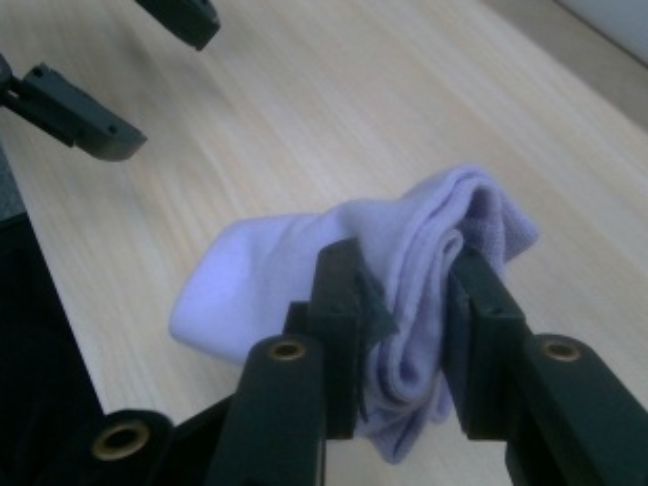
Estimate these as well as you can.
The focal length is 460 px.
**Question:** distance the lavender sock near (413, 247) and the surface at (3, 240)
Report lengths in centimetres. Format: JSON
**Answer:** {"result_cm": 35.7}

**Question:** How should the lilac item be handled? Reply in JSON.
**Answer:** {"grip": "gentle but firm", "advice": "pinch all the folded layers together so they don't unfold"}

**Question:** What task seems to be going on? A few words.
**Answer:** Folding or moving a sock

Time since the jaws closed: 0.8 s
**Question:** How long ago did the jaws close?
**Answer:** The jaws closed 0.8 s ago.

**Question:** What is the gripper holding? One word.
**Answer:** Sock

